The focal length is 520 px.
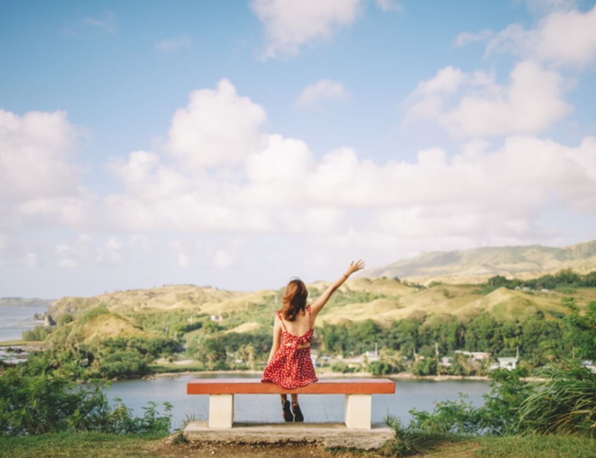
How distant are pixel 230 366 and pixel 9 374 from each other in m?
63.6

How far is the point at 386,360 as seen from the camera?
65.8 m

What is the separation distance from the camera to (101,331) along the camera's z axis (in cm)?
7588

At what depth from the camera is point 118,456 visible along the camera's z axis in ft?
15.3

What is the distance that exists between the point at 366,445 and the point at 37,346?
68.5 meters

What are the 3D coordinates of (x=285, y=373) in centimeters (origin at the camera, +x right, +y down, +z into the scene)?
(-12, 139, 500)

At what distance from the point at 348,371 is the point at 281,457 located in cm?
6069

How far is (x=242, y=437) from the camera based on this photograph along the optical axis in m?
4.89

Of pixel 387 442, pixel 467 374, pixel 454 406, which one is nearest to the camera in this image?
pixel 387 442

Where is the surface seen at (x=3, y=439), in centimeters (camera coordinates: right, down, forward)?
(-305, 218, 538)

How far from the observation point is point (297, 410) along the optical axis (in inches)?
208

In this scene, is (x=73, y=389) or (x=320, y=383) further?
(x=73, y=389)

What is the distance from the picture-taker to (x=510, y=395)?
25.1 feet

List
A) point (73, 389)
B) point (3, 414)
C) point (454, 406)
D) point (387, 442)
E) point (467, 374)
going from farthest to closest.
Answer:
1. point (467, 374)
2. point (454, 406)
3. point (73, 389)
4. point (3, 414)
5. point (387, 442)

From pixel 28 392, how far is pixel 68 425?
0.69 meters

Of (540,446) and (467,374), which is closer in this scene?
(540,446)

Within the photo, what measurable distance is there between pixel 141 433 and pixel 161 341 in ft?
240

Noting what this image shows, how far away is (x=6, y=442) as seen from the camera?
5250mm

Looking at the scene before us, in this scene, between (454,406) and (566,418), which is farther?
(454,406)

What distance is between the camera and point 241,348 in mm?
75500

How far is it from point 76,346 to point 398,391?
122 ft

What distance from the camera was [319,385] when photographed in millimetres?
4996

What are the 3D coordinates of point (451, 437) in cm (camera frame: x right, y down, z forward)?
(167, 227, 564)
